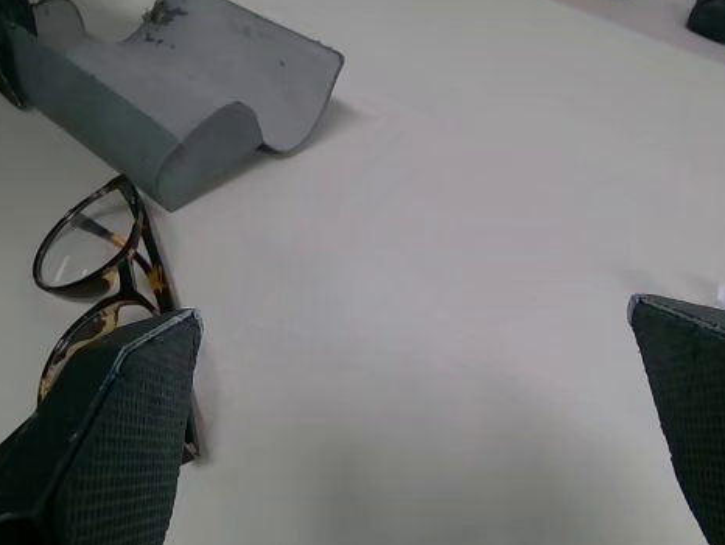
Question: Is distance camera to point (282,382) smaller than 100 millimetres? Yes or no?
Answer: No.

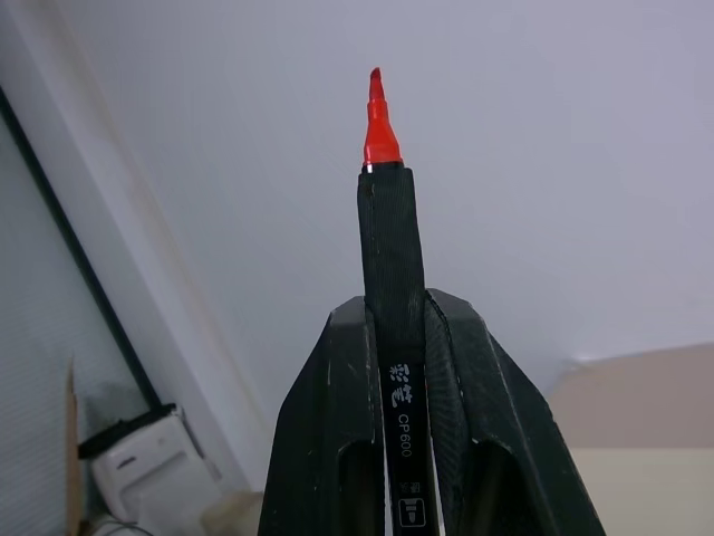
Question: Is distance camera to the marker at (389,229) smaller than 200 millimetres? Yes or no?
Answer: Yes.

